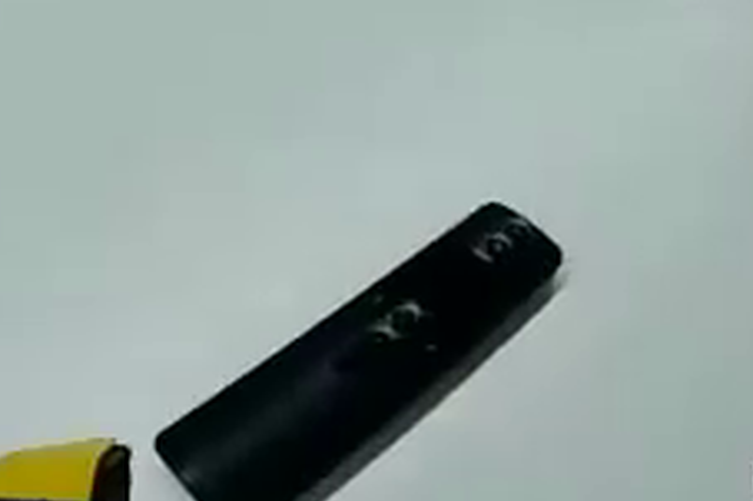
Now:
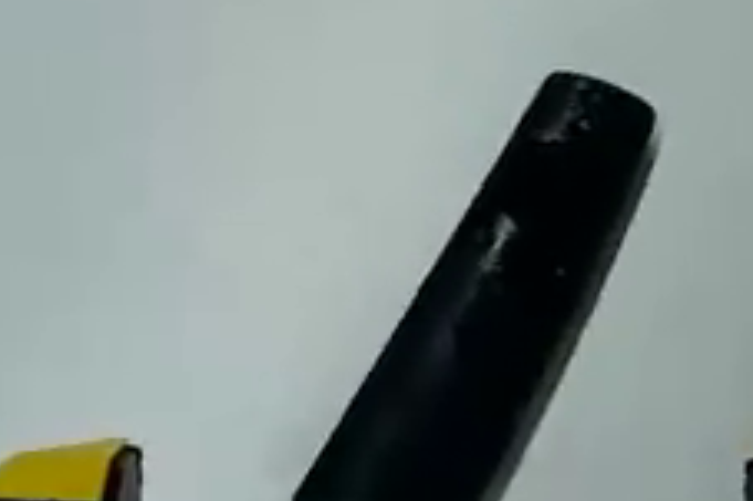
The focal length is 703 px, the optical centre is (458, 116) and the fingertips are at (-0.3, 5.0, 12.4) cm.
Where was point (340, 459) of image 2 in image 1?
[213, 423]
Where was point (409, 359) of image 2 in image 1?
[292, 373]
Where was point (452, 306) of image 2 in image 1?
[335, 347]
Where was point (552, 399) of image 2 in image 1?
[396, 448]
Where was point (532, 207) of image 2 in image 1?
[431, 294]
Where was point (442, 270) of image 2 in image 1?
[338, 318]
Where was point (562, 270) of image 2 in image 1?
[434, 347]
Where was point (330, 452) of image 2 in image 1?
[200, 415]
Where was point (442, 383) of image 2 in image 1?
[311, 396]
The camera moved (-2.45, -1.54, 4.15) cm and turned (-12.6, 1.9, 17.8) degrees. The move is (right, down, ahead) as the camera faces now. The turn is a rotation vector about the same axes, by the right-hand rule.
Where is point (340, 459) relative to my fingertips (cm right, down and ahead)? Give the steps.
In image 1: (213, 423)
Lens distortion: too large to triangulate
Depth by eye ~ 14.4 cm
Right of the camera ~ -2.7 cm
Down from the camera ~ 7.8 cm
Offset = (right, down, depth) - fingertips = (-2.7, 7.8, 14.4) - (-0.3, 5.0, 12.4) = (-2.4, 2.8, 2.0) cm
Would the fingertips close on that exact spot? no
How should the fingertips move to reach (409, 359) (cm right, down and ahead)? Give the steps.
In image 1: (292, 373)
Lens distortion: too large to triangulate
Depth by eye ~ 15.9 cm
Right of the camera ~ -1.1 cm
Down from the camera ~ 5.8 cm
Offset = (right, down, depth) - fingertips = (-1.1, 5.8, 15.9) - (-0.3, 5.0, 12.4) = (-0.8, 0.8, 3.5) cm
Would the fingertips close on that exact spot? no
